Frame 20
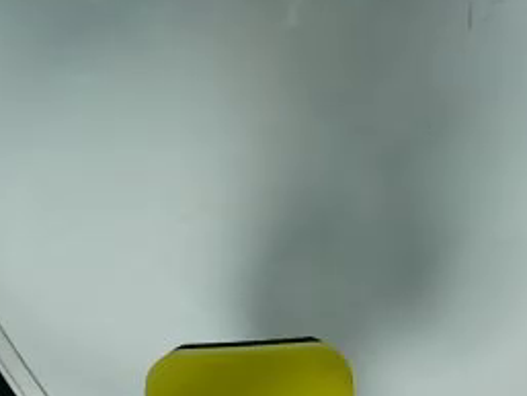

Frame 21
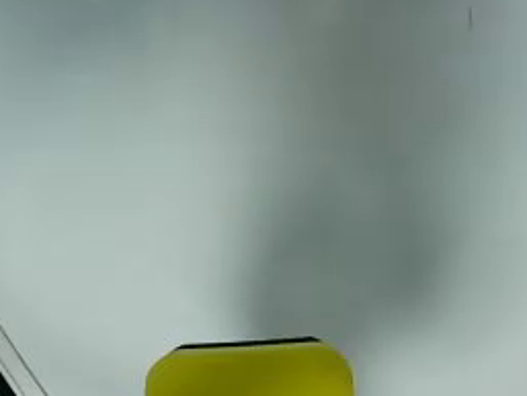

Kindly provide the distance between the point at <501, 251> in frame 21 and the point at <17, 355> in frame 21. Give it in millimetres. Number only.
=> 270
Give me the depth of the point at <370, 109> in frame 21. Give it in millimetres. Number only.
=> 221
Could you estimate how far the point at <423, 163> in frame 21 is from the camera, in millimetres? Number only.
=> 214
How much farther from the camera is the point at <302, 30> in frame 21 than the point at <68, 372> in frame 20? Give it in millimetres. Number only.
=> 35
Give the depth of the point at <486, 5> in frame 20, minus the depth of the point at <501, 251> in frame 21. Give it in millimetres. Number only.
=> 32
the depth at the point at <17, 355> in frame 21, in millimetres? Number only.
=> 200
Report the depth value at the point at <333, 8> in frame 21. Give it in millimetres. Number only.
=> 235
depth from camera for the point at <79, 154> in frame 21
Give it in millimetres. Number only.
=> 221
